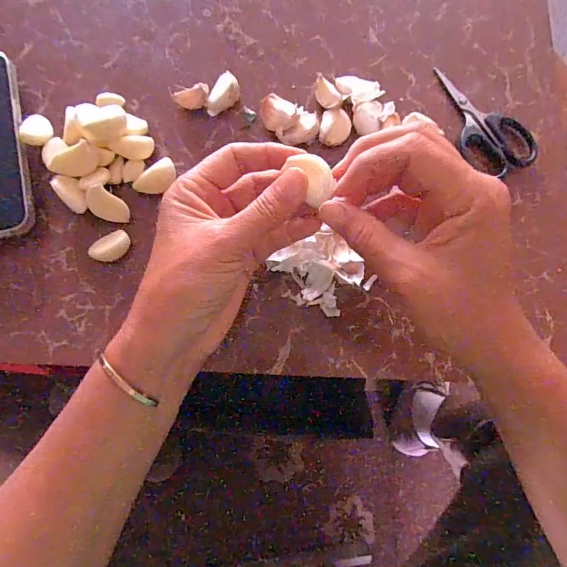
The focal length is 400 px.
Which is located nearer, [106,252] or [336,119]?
[106,252]

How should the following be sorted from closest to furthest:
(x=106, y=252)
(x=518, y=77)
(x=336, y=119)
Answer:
1. (x=106, y=252)
2. (x=336, y=119)
3. (x=518, y=77)

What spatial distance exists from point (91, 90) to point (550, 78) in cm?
39.7

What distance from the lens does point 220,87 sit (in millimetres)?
314

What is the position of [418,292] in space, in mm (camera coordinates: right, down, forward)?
(70, 4, 207)

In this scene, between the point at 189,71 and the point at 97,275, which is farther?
the point at 189,71

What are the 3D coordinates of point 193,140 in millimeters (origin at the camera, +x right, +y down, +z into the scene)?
(-72, -115, 322)

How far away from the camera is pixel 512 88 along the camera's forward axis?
0.354m

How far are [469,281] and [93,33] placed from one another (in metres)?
0.350

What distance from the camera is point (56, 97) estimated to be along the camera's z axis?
317mm

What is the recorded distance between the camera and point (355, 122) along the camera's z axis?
0.327 m

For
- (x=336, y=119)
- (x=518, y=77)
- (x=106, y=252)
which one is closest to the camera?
(x=106, y=252)

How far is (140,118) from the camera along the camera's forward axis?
314 millimetres

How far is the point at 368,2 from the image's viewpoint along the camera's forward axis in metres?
0.360

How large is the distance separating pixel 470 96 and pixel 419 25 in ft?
0.265

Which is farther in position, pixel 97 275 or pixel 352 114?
pixel 352 114

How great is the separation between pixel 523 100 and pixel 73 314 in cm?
41.0

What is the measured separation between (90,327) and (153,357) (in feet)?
0.313

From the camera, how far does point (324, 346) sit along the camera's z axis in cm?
29.4

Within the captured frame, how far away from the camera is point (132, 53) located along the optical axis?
13.02 inches

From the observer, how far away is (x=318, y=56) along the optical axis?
1.135ft

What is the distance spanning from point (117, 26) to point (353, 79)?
0.661 ft

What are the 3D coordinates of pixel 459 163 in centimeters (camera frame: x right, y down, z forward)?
(8.5, -5.8, 19.3)
